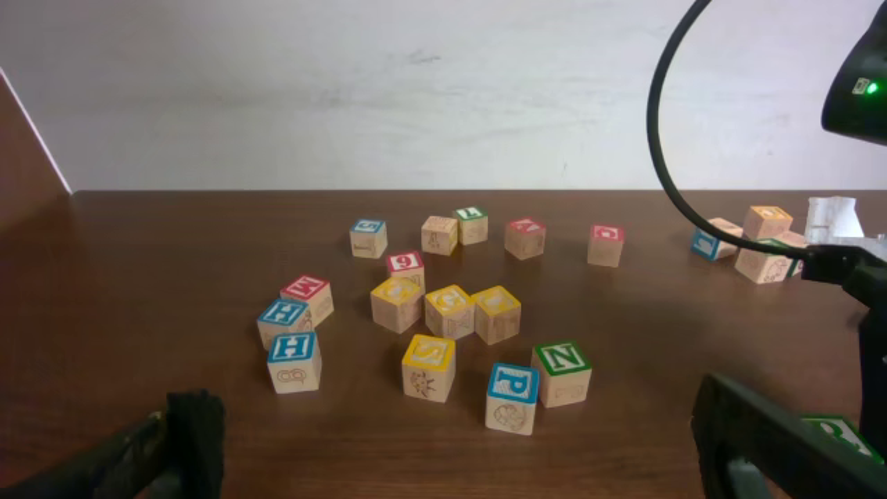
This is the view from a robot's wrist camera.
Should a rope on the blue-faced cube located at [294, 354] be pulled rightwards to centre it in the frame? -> yes
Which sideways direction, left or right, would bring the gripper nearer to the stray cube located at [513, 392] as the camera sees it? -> right
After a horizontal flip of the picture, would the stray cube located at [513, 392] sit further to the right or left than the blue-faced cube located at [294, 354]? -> left
